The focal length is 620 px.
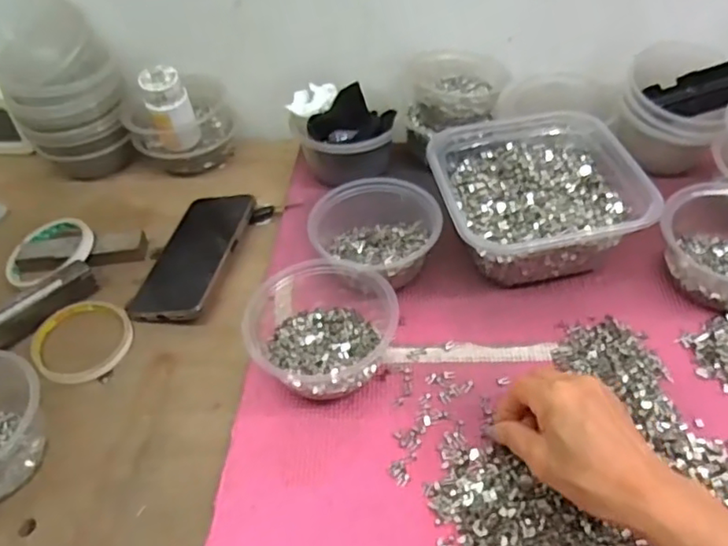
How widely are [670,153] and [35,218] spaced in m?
0.671

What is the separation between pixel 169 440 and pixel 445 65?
46.1cm

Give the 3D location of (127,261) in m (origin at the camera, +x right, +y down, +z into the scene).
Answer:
(-0.228, -0.011, 0.611)

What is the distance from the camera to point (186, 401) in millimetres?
505

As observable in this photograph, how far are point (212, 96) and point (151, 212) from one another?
14.8 centimetres

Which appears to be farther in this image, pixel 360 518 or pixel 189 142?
pixel 189 142

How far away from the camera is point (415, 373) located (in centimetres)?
49.6

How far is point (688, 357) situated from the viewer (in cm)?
48.1

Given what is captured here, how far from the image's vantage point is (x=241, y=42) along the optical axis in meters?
0.679

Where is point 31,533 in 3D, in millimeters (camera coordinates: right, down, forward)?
(-231, 181, 441)

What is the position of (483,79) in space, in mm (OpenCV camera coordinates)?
(128, -206, 656)

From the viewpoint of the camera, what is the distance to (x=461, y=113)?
2.032ft

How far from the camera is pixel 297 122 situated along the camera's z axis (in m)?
0.629

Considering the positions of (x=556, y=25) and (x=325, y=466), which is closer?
(x=325, y=466)

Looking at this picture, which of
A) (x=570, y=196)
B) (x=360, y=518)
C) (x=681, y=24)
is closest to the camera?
(x=360, y=518)

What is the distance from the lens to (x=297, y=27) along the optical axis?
26.08 inches

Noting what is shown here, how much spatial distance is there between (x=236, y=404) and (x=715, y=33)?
59.3 cm

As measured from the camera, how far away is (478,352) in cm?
50.6

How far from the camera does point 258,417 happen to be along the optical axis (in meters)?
0.481

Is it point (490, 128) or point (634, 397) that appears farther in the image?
point (490, 128)

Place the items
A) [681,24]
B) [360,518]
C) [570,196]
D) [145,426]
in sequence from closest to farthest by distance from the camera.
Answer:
1. [360,518]
2. [145,426]
3. [570,196]
4. [681,24]

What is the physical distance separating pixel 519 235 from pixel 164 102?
0.374m

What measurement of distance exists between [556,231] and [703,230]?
163 millimetres
